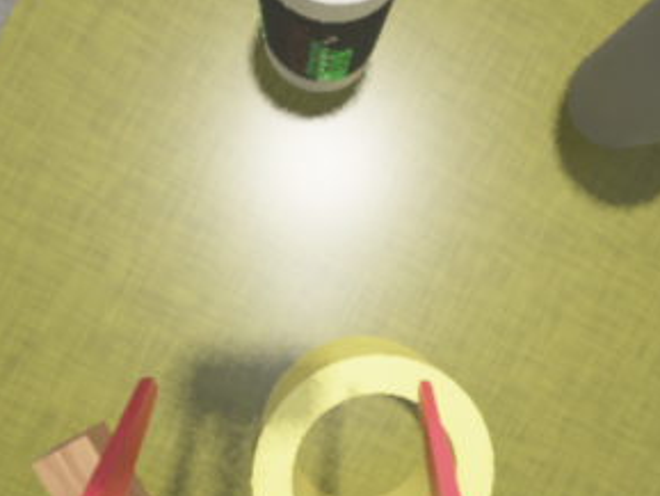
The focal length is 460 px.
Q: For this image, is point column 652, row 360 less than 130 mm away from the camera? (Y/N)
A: N
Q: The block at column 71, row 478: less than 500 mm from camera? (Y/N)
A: Y
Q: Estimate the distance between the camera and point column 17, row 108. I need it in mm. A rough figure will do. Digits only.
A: 238
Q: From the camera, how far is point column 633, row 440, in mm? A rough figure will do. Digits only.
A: 262
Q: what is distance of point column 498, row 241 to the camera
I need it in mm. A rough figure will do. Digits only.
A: 257
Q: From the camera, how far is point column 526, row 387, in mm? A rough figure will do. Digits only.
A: 257
